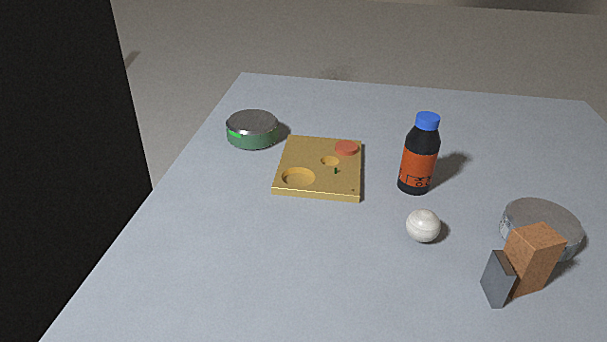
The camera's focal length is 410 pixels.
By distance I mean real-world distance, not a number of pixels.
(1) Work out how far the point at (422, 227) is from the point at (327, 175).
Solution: 6.4 inches
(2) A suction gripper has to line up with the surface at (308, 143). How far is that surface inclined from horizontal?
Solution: 0°
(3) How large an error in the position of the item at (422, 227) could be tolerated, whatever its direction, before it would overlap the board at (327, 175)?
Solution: 2.9 inches
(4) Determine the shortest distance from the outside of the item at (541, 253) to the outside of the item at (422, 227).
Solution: 2.7 inches
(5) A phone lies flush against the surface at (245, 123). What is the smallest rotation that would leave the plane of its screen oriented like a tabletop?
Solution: 0°
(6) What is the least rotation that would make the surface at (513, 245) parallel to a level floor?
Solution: 90°
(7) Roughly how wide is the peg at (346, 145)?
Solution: 1.4 inches
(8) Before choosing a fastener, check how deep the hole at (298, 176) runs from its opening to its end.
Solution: 0.4 inches
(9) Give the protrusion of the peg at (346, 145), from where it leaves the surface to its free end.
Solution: 0.3 inches
